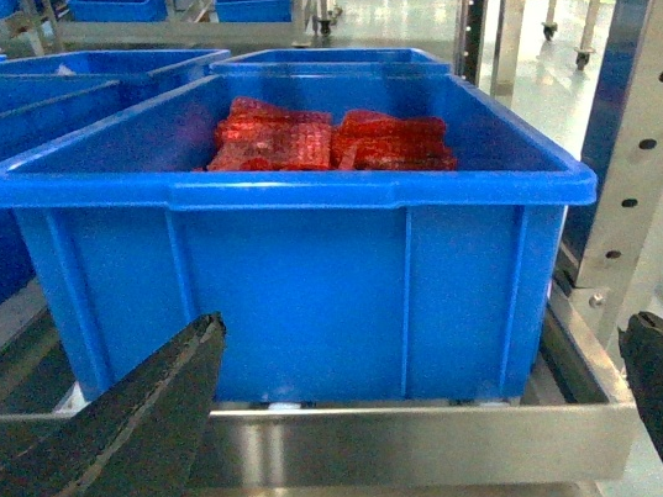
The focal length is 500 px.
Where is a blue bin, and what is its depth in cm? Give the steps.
Position in the image: (359, 285)
Edge pixels: (25, 237), (557, 237)
Span in pixels = 557 − 25 = 532 px
Physical span ≈ 30.8 cm
Depth = focal length × physical span / span in pixels = 500 × 30.8 / 532 = 28.9 cm
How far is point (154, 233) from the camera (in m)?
0.28
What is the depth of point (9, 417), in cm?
30.4
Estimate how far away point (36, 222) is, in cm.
27.8
